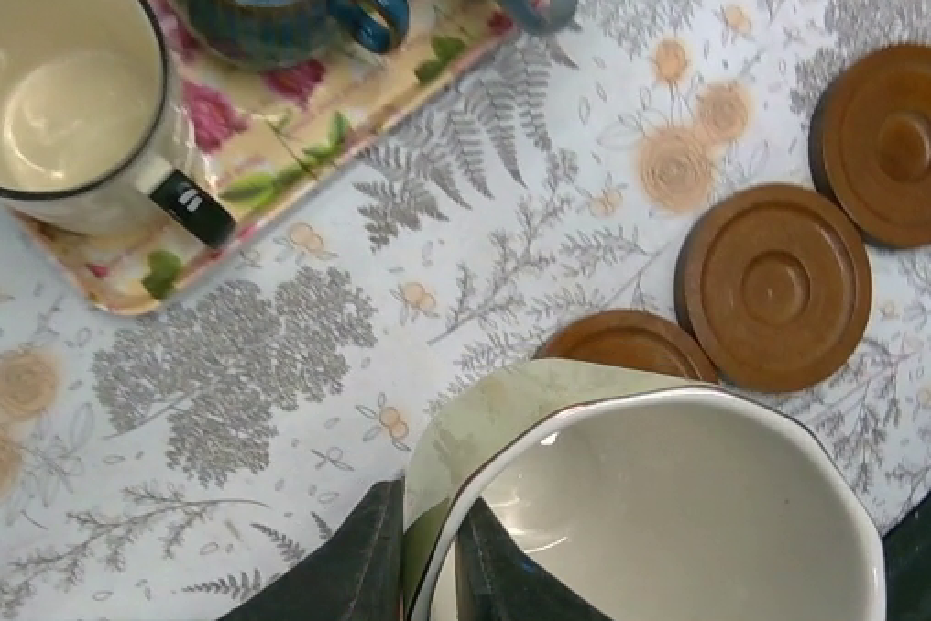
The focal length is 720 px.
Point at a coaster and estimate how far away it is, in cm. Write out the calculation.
Location: (774, 264)
Edge pixels: (714, 207), (840, 366)
Apparent size = √((840 − 714)² + (366 − 207)²) = 203 px
Physical size ≈ 11.0 cm
Depth = focal length × physical size ÷ apparent size = 720 × 11.0 ÷ 203 = 39.0 cm
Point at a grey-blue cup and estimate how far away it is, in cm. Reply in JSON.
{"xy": [563, 8], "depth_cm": 28.9}
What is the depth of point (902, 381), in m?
0.40
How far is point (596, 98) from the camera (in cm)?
36.3
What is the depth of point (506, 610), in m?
0.08
